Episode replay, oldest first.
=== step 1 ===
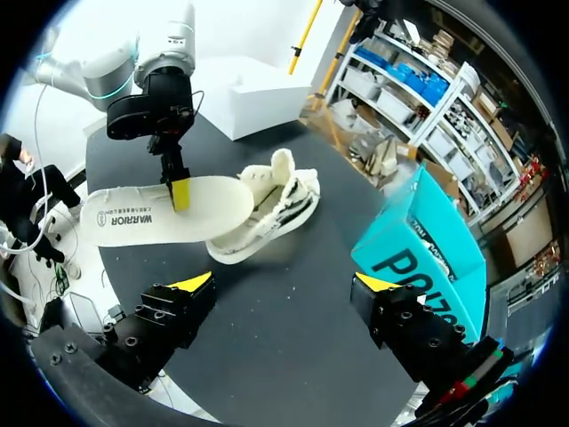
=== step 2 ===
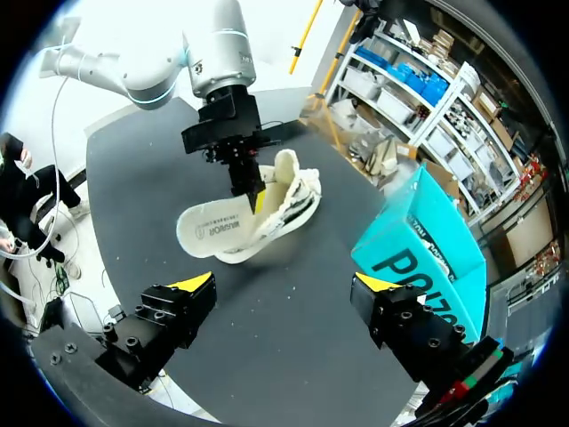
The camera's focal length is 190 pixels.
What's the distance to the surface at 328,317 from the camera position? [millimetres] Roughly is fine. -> I'd estimate 290 mm.
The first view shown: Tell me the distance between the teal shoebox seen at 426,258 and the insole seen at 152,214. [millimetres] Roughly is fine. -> Somewhere around 395 mm.
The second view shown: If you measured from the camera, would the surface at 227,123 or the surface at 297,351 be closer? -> It looks like the surface at 227,123 is nearer.
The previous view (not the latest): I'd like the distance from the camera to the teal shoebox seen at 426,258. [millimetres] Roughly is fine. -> 238 mm or so.
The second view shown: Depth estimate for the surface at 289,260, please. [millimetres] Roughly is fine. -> 332 mm, roughly.
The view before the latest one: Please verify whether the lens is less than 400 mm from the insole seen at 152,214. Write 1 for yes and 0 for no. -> 1
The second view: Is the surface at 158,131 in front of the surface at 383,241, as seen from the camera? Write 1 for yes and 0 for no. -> 0
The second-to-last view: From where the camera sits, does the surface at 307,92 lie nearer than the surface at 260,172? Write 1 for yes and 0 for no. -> 0
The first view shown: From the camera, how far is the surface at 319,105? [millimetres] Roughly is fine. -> It's roughly 2005 mm from the lens.
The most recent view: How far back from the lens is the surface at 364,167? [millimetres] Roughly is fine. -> It's roughly 1702 mm from the lens.
